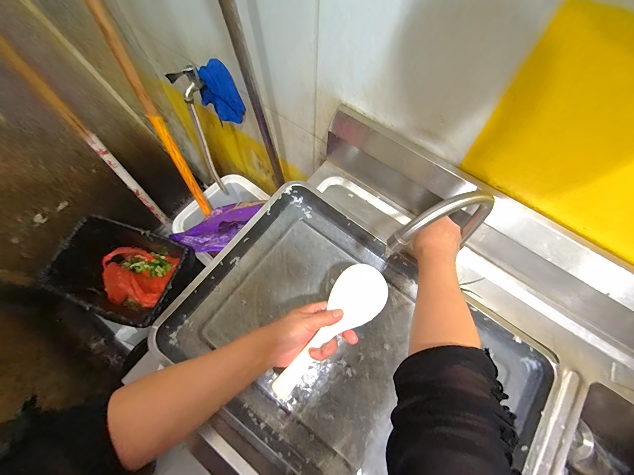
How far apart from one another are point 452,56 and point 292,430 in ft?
1.941

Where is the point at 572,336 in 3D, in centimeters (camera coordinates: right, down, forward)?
(47.4, 18.4, 51.2)

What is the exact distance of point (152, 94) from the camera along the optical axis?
40.40 inches

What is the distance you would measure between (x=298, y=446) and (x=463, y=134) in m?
0.550

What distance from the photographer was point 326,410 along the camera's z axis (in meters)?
0.464

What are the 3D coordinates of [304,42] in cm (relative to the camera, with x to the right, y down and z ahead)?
(-2.3, -35.1, 49.6)

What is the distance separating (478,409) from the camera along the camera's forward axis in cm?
22.8

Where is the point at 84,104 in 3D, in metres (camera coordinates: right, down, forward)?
(-0.769, -0.440, 0.912)

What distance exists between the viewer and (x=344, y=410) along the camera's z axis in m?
0.463

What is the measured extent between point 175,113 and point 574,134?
125.7 centimetres

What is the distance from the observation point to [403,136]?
1.631 ft

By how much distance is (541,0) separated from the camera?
28.0 cm

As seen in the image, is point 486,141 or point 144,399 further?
point 486,141

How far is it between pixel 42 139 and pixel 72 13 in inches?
15.12

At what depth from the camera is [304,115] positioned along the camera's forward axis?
2.073 feet

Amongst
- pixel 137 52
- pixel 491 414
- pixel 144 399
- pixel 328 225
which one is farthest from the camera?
pixel 137 52

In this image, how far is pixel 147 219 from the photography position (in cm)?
125.5

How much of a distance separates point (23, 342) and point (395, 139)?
1255mm

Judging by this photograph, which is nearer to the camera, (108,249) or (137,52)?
(137,52)

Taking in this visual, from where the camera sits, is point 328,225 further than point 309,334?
Yes

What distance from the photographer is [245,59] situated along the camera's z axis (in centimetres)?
51.1

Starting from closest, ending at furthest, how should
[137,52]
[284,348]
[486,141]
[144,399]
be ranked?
1. [144,399]
2. [284,348]
3. [486,141]
4. [137,52]

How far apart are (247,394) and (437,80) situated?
0.564 metres
